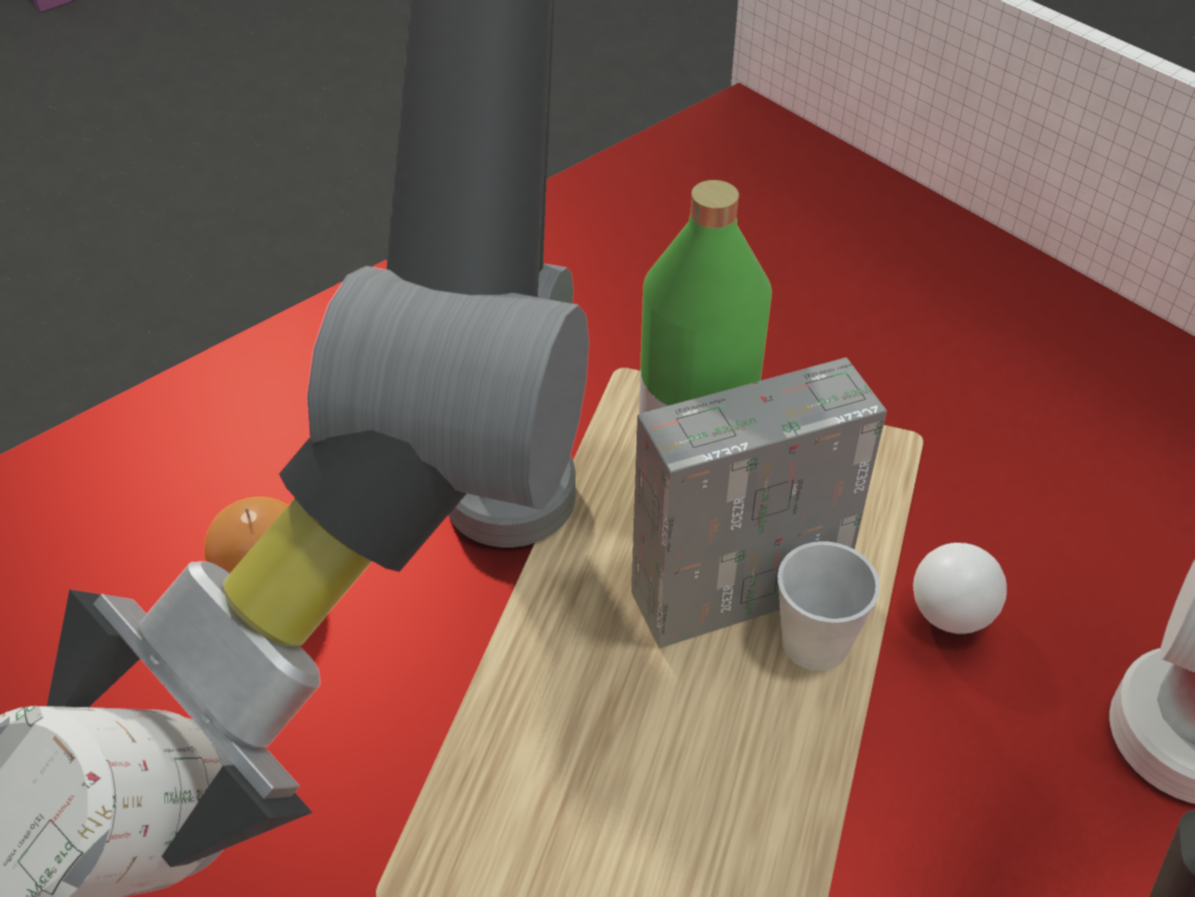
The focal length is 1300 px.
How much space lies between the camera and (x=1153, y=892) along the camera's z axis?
46.4cm

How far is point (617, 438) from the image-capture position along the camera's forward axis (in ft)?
3.671

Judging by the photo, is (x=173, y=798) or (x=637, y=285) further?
(x=637, y=285)

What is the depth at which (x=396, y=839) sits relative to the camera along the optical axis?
2.841 feet

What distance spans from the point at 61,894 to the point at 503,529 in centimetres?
56.7

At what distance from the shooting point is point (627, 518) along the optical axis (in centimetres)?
105.6

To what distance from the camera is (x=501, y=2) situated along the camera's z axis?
547 millimetres

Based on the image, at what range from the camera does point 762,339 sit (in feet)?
2.952

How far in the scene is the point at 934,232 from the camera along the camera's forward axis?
4.333 ft

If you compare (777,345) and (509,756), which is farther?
(777,345)

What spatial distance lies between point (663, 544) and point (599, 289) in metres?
0.435

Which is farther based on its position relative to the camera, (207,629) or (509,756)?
(509,756)

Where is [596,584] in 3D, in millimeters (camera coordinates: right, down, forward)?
(-1, 106, 1010)

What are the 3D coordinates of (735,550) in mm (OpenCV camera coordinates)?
(97, 72, 915)

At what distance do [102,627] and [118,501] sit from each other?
0.584 meters

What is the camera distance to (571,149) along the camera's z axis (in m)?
2.751

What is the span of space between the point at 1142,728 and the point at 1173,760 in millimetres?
28
